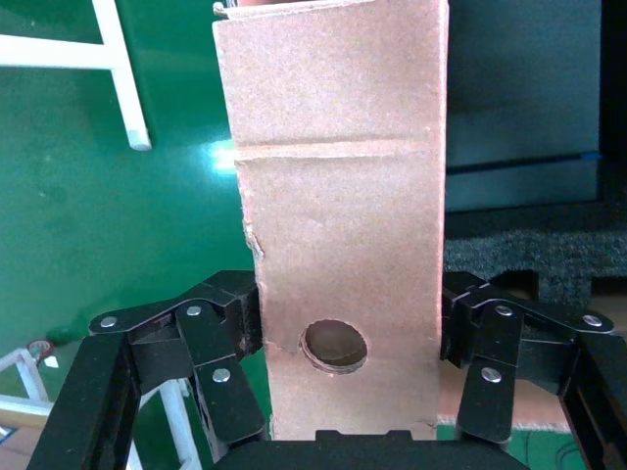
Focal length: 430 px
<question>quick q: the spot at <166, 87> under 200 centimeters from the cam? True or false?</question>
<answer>True.</answer>
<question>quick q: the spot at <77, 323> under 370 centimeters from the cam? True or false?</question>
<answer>True.</answer>
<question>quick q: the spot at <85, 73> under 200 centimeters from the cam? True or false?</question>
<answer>True.</answer>
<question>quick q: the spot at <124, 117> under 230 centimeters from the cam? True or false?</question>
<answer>True.</answer>
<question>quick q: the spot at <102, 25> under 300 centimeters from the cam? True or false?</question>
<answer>True.</answer>
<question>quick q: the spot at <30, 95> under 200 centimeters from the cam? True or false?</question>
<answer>True.</answer>
